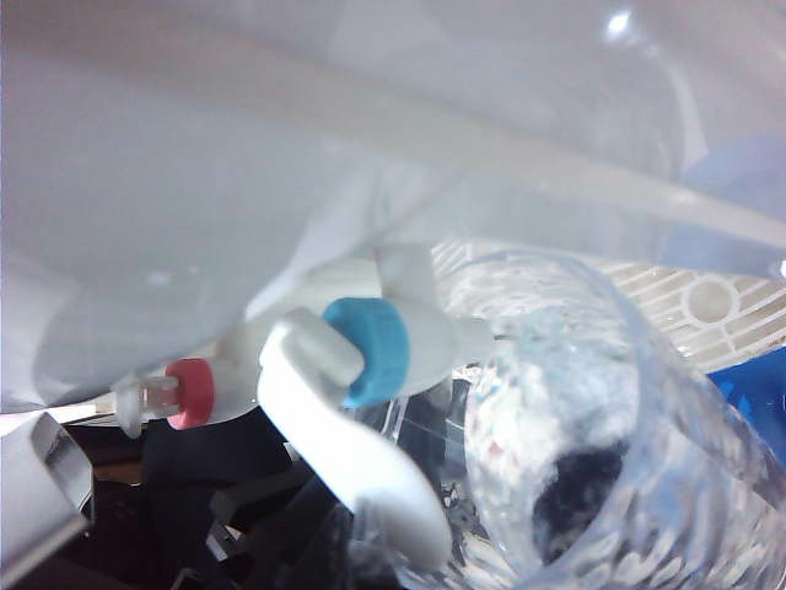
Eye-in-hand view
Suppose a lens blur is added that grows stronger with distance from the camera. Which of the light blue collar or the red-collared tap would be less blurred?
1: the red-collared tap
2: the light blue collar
2
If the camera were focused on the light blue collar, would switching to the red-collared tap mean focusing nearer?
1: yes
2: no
2
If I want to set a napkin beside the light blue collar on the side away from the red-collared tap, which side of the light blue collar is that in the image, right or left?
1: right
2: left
1
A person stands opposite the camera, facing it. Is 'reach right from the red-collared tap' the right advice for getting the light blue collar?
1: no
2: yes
1
